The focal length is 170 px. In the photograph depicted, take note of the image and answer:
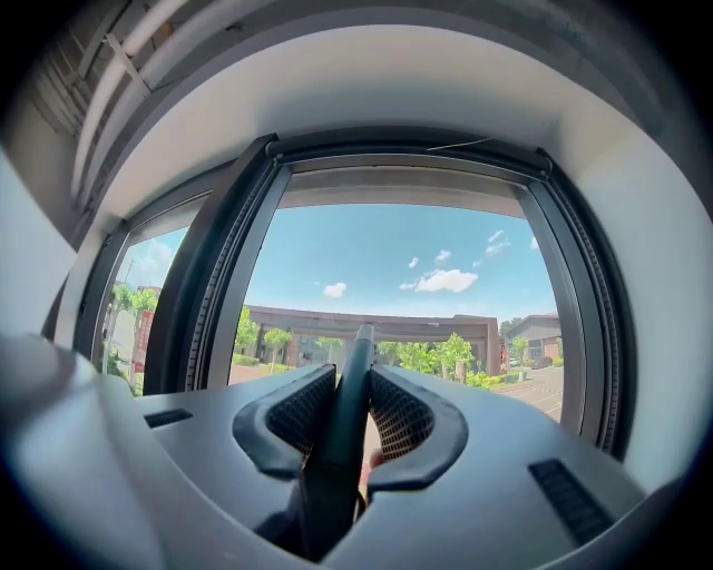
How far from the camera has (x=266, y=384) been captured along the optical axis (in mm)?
67

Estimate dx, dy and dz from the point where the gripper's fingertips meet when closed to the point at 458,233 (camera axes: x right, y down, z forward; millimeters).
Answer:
(245, -166, 237)

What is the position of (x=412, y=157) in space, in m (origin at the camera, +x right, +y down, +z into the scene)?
(0.141, -0.302, 0.341)

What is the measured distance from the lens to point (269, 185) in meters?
0.37

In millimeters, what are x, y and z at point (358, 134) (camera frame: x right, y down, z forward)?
(9, -364, 335)

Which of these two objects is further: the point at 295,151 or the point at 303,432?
the point at 295,151

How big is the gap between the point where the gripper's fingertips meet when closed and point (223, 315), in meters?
0.28

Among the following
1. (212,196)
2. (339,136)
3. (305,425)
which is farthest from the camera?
(339,136)

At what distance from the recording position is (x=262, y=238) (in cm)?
35.7

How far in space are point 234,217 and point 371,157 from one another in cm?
34.6

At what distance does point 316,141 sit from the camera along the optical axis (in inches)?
13.83

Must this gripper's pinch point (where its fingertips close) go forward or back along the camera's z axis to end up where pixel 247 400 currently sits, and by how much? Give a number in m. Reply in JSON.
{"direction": "back", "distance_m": 0.055}

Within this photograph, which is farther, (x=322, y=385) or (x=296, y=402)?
(x=322, y=385)

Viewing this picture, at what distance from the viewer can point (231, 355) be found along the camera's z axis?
10.36 inches

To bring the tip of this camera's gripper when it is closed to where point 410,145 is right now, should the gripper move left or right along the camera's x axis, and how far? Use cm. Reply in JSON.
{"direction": "right", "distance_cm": 14.0}

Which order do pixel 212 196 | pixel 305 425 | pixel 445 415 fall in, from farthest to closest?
1. pixel 212 196
2. pixel 305 425
3. pixel 445 415

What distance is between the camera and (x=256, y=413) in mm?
46

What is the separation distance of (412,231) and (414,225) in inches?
0.68

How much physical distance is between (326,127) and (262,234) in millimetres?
378

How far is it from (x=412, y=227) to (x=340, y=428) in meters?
0.38

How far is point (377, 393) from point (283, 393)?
0.191 ft

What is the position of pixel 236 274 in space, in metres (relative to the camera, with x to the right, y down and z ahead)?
(-0.231, -0.016, 0.291)

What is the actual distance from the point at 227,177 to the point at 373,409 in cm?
52.4

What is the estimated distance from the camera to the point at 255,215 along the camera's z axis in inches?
13.13

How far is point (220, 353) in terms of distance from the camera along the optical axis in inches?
9.50

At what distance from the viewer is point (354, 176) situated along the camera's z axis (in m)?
0.41

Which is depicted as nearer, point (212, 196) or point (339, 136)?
point (212, 196)
